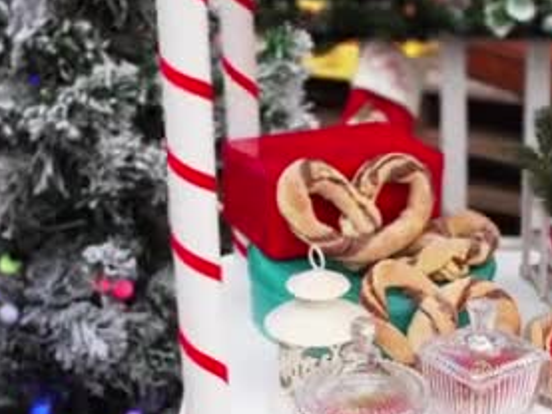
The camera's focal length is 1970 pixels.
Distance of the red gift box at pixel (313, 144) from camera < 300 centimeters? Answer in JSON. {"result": true}
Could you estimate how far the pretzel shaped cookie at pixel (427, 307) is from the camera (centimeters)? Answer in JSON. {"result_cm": 164.5}
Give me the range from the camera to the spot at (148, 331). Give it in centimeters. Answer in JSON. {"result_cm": 213.1}
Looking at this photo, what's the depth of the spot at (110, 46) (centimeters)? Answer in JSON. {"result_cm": 211.3}
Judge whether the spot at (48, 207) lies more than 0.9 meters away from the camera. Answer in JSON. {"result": true}
